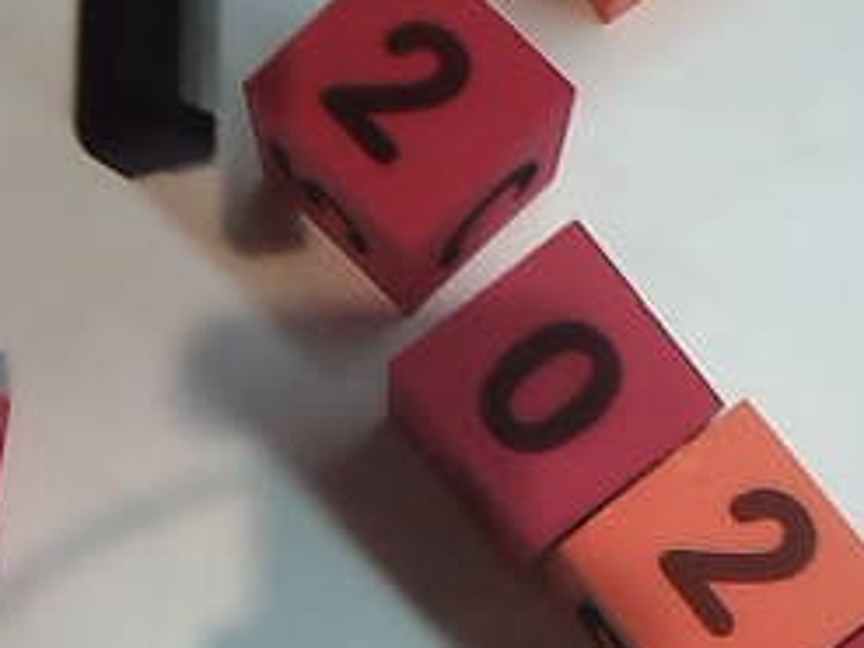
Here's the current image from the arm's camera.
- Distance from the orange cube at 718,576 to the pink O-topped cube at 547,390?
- 5.2 cm
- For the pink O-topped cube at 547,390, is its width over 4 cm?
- yes
